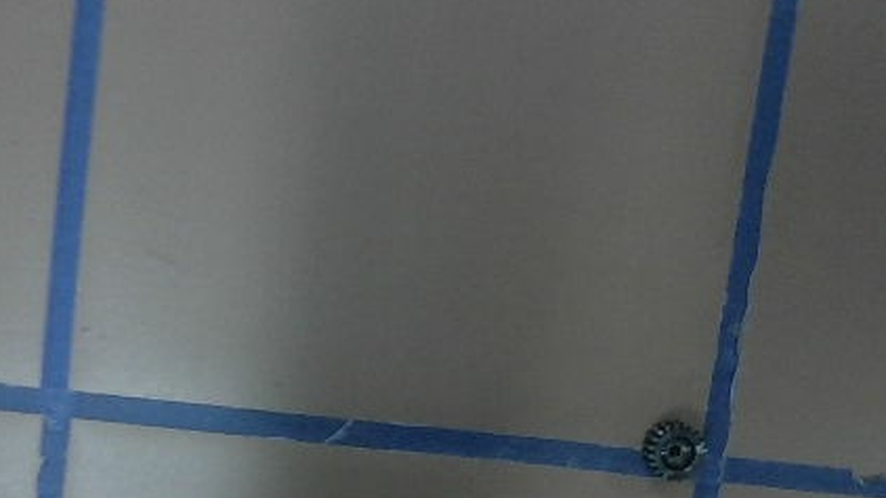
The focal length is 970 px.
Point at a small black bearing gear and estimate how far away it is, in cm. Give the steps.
Pixel: (674, 446)
Endpoints: (643, 450), (704, 450)
Size in pixels = 704 − 643 = 61 px
Actual size ≈ 2.2 cm
Depth = focal length × actual size ÷ size in pixels = 970 × 2.2 ÷ 61 = 35.0 cm
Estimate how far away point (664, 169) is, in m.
0.352
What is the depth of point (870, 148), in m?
0.354
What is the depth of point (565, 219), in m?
0.353
